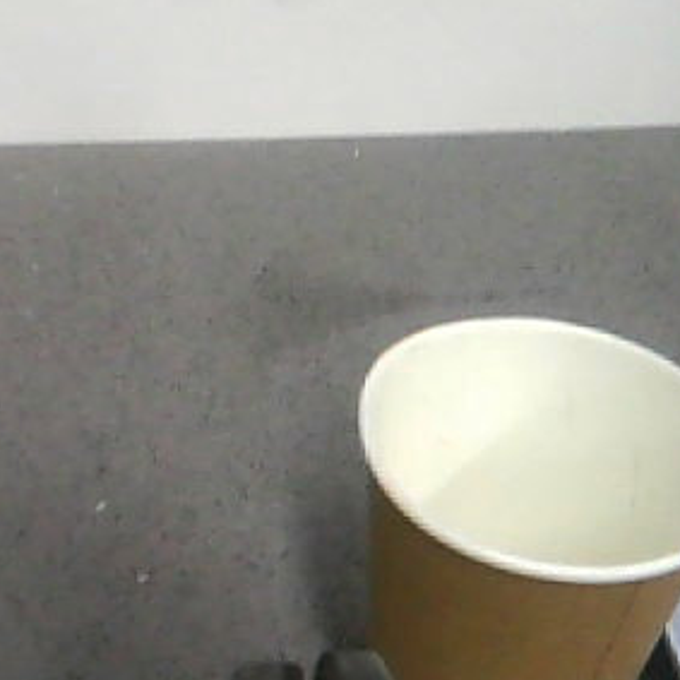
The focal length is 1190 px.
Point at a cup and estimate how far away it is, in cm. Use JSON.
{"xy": [558, 474], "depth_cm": 31.8}
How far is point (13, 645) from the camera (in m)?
0.378
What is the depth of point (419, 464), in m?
0.314
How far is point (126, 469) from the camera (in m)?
0.443
